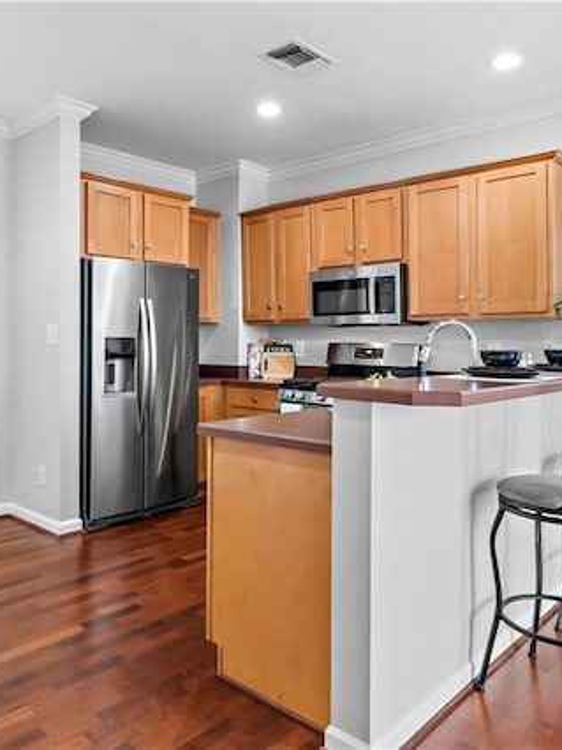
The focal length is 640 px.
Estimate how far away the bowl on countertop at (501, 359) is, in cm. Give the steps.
Opposite edges: (480, 358), (522, 358)
Real size ≈ 17.0 cm
Apparent size = 522 − 480 = 42 px
Depth = focal length × real size ÷ apparent size = 640 × 17.0 ÷ 42 = 259.0 cm
